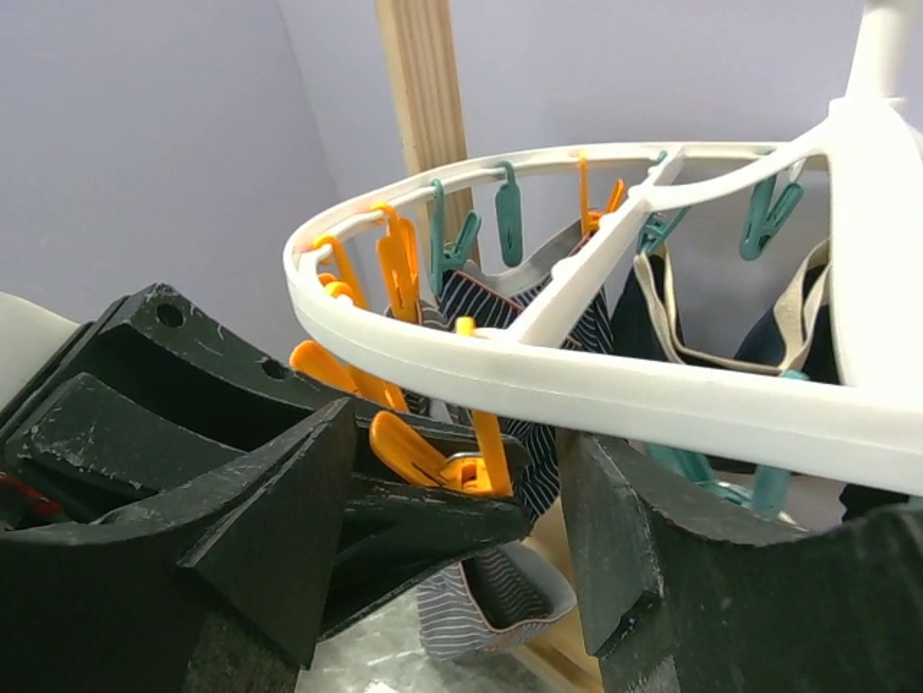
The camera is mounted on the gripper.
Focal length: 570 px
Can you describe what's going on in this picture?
Black gripper jaws reach toward a round white hanging rack with orange and green clips, some of them holding striped and dark fabric items.
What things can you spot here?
White drying rack, orange and green clips, striped and dark garments, wooden post, black gripper parts, pale wall.
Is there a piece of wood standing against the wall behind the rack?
Yes, a wooden post.
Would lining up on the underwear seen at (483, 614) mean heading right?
yes
